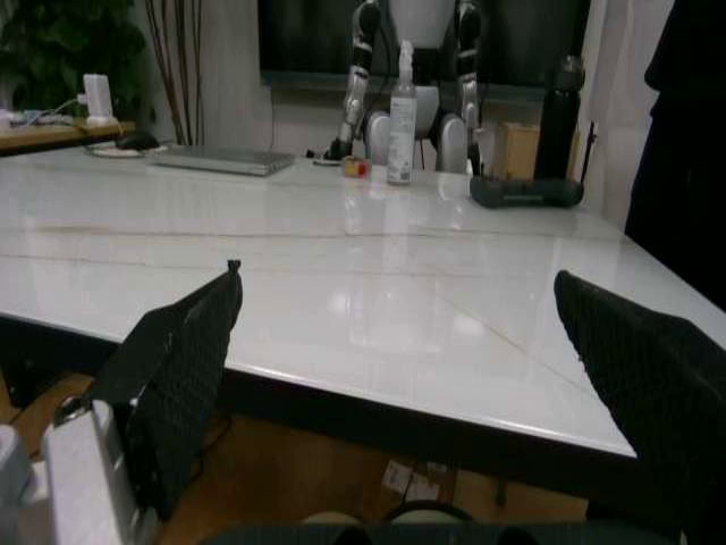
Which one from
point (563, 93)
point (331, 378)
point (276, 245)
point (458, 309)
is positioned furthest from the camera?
point (563, 93)

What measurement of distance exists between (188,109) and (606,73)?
273.4cm

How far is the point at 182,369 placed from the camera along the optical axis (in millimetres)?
81

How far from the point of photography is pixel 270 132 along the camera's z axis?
2827mm

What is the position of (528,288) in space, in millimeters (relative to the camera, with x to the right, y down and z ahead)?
(187, 13, 412)

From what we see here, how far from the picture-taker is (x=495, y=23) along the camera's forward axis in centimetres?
220.2

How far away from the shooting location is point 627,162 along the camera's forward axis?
5.330ft

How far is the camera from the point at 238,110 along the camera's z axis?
9.308ft

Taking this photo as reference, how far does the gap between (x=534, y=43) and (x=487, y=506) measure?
1.986m

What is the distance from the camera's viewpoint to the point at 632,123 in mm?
1600

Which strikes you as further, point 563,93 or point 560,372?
point 563,93

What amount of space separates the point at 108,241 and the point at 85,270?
80mm

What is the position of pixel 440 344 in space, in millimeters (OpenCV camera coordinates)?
(67, 45, 312)

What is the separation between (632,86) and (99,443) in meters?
2.076

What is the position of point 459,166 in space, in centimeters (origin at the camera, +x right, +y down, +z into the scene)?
(30.5, -25.0, 113.7)

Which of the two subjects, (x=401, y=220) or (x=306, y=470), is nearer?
(x=401, y=220)

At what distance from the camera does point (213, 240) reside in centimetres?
48.6

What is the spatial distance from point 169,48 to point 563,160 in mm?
2840

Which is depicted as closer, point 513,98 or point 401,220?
point 401,220

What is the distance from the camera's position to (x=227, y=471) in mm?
1237

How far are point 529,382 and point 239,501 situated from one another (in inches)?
44.23

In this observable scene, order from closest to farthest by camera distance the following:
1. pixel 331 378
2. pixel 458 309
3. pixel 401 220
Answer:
1. pixel 331 378
2. pixel 458 309
3. pixel 401 220

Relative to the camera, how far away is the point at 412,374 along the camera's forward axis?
0.279 meters
